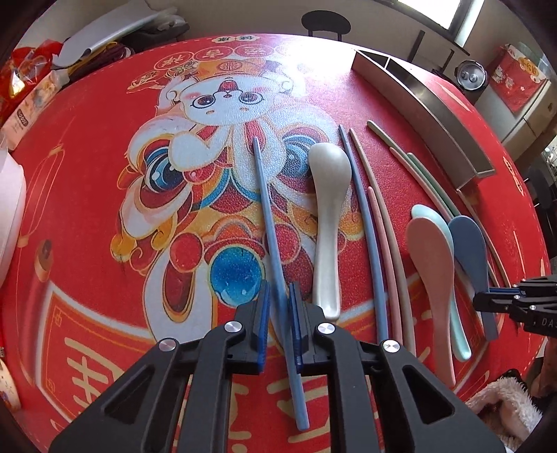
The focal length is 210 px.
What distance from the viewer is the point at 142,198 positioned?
0.15 metres

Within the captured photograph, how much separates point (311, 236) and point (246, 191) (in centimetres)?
5.8

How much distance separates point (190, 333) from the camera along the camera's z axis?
0.376 ft

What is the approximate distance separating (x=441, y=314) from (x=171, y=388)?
16.7 cm

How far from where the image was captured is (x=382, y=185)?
0.17m

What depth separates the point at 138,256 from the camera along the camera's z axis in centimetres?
12.9

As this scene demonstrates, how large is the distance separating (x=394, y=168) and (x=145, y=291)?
23.8cm

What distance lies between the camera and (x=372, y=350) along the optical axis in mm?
66

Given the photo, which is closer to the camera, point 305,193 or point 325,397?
point 325,397

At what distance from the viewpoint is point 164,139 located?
17.3 centimetres

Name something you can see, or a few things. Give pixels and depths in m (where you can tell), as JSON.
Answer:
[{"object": "blue chopstick", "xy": [268, 216], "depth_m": 0.149}, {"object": "red printed mat", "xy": [87, 209]}, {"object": "white spoon", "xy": [327, 195], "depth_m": 0.148}]

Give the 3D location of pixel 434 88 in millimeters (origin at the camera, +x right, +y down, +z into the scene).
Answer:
(388, -352, 328)

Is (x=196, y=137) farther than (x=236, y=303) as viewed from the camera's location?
Yes

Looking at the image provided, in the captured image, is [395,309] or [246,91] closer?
[395,309]

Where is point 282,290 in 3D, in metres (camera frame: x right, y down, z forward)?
(0.004, 0.036, 0.130)

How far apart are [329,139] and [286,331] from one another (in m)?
0.17

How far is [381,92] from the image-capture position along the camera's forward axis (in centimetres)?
24.3

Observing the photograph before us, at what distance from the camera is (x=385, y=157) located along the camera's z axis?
0.19 meters
